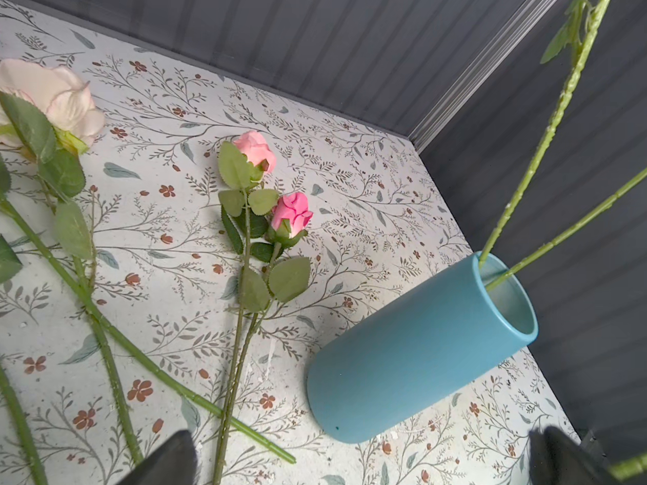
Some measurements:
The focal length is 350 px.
Would you be wrong to say the blue vase is in neither the centre nor the right of the picture? yes
To blur out the blue vase for privacy, which half of the image can stay sharp, right or left? left
